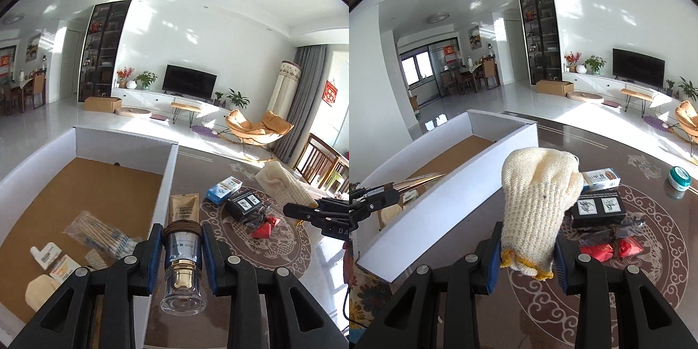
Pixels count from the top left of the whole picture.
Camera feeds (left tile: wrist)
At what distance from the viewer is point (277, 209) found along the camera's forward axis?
1.457 feet

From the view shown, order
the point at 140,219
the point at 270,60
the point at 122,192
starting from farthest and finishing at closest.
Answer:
the point at 270,60 → the point at 122,192 → the point at 140,219

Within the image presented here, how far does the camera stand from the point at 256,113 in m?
2.693

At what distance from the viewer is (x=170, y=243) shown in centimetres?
10.0

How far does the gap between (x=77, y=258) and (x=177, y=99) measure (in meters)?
2.817

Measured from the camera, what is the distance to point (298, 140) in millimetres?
2099

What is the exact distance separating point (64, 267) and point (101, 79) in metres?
3.371

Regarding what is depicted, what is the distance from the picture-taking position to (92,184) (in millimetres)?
372

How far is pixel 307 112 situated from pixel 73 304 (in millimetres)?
2989

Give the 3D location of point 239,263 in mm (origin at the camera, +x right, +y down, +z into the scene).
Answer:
(33, 44, 70)

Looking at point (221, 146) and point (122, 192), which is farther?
point (221, 146)

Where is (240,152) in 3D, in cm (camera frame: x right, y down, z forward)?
(88.7, -30.2, 210.2)

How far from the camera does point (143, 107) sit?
277.6cm

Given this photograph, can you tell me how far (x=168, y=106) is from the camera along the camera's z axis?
271.5 cm

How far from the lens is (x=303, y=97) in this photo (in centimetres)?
188.7

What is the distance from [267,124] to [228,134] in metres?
0.642
